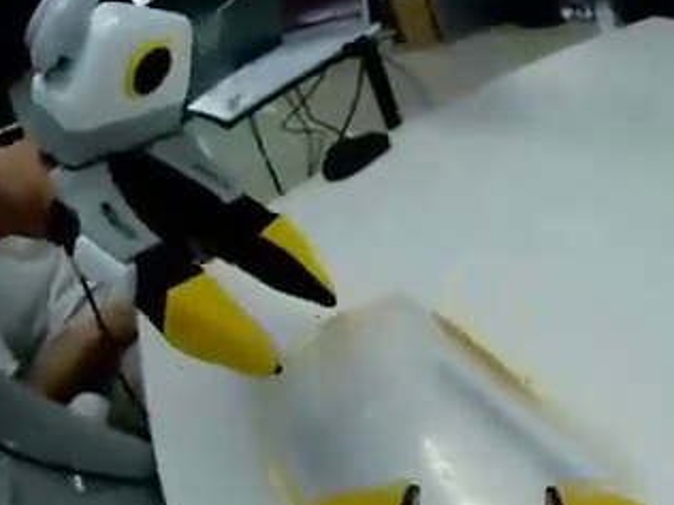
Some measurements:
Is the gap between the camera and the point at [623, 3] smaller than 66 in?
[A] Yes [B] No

[B]

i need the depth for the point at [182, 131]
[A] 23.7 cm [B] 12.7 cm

[A]

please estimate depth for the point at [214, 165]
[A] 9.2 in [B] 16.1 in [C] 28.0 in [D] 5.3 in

[A]

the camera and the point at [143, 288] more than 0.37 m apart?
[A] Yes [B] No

[B]

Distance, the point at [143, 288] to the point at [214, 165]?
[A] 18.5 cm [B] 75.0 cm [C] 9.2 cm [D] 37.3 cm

[C]

